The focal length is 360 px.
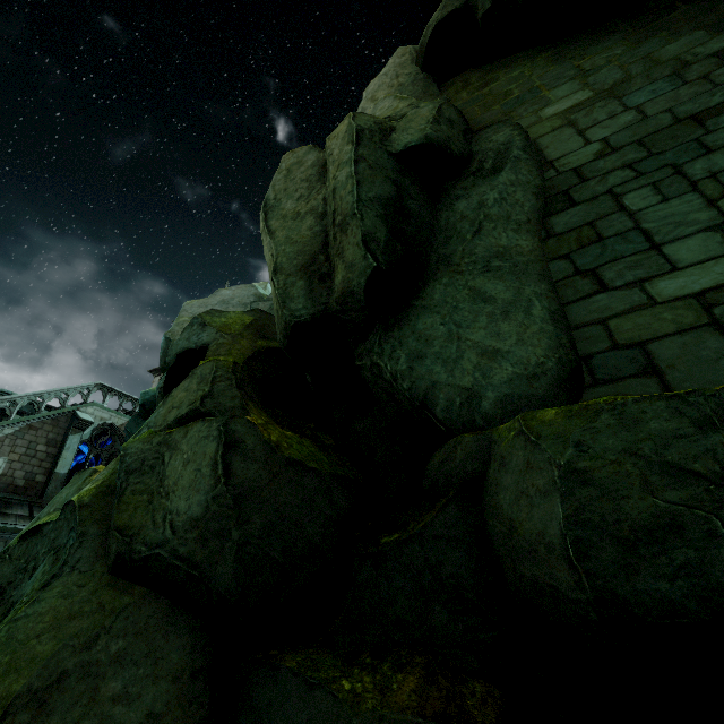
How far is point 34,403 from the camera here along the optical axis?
57.0 ft

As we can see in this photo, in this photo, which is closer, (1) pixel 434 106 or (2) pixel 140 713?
(2) pixel 140 713

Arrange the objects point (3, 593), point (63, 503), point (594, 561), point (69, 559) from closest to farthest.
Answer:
point (594, 561)
point (69, 559)
point (3, 593)
point (63, 503)

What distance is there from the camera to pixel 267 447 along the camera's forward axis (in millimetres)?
5070

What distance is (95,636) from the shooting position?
13.4 ft

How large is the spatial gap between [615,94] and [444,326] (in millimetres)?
5729

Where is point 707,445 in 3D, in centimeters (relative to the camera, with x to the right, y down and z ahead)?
(229, 55, 240)

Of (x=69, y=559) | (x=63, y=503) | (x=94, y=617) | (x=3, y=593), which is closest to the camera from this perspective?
(x=94, y=617)

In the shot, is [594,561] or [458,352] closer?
[594,561]

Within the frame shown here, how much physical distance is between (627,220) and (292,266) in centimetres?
539

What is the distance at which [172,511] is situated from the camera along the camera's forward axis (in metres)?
4.69

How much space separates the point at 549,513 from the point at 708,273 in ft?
13.7

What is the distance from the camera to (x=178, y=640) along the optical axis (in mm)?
4191

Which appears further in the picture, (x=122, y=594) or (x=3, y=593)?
(x=3, y=593)

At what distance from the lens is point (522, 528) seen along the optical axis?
9.22 feet

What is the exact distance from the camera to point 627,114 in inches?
248

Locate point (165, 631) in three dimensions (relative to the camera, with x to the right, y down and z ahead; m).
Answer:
(-2.29, 3.15, 4.22)

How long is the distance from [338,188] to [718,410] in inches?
239

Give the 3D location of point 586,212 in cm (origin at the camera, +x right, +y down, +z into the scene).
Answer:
(354, -237, 571)

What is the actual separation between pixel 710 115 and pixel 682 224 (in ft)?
7.30

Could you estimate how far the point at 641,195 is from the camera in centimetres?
543

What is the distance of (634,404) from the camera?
273cm

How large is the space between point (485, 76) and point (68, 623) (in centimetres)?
1276
